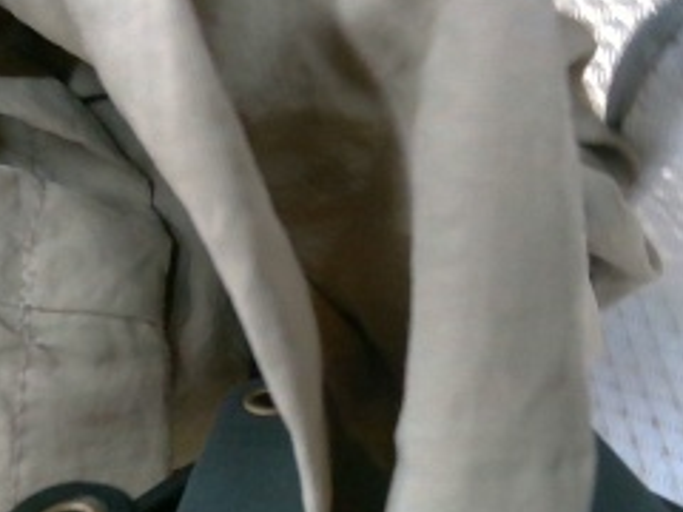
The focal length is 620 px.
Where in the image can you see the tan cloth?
(58, 206)

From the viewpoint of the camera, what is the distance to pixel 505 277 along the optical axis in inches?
2.52

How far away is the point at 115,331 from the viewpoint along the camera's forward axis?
97 mm

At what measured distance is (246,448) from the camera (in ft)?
0.219

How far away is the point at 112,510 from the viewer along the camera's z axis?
58 mm

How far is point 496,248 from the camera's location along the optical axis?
6.4cm
